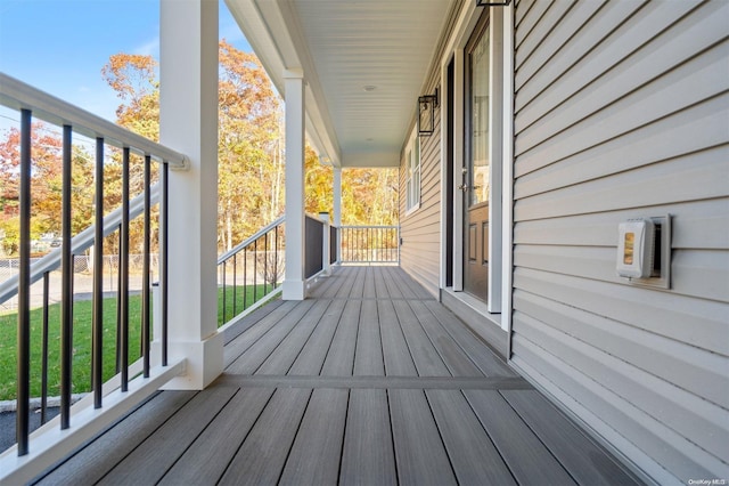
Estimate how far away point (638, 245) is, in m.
0.926
